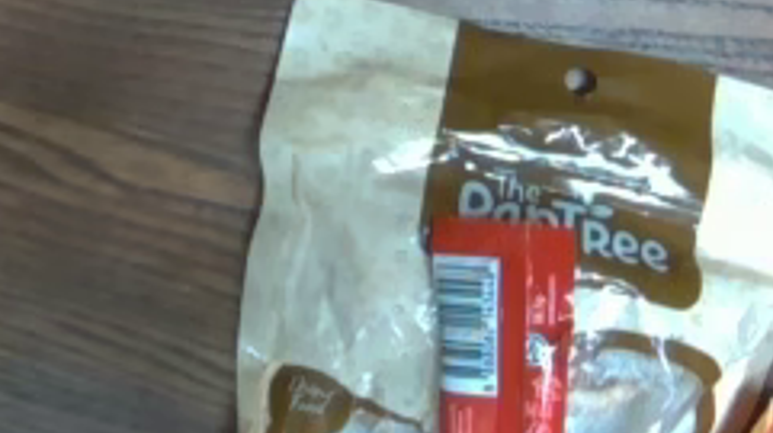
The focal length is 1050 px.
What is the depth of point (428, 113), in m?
0.266
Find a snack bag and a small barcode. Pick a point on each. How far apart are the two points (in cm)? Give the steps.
Snack bag: pixel (437, 117), depth ≈ 26.5 cm
Small barcode: pixel (466, 274), depth ≈ 24.9 cm
Offset in the image plane ≈ 3.8 cm
Depth offset = 26.5 − 24.9 = 1.6 cm
Straight-line distance = √(offset in the image plane² + depth offset²) = √(3.8² + 1.6²) = 4.1 cm
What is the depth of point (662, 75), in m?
0.272
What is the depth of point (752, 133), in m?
0.269
